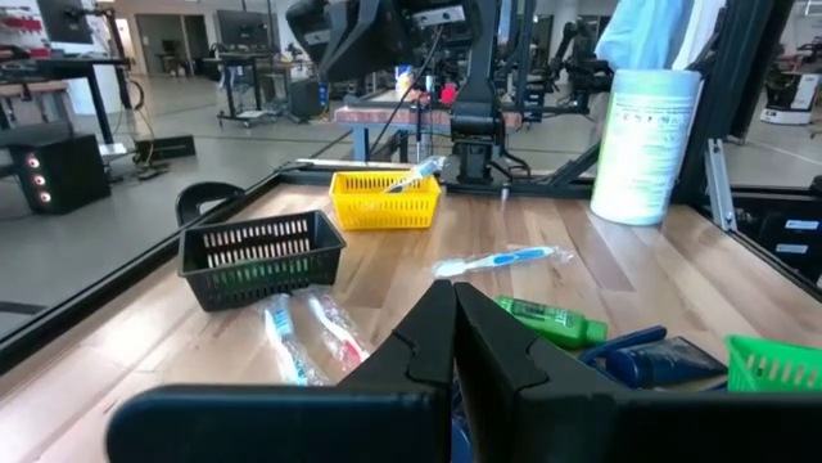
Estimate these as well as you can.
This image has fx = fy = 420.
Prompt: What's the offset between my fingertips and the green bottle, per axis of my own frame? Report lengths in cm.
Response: Looks like 12.5 centimeters to the right, 14.0 centimeters down and 20.5 centimeters forward.

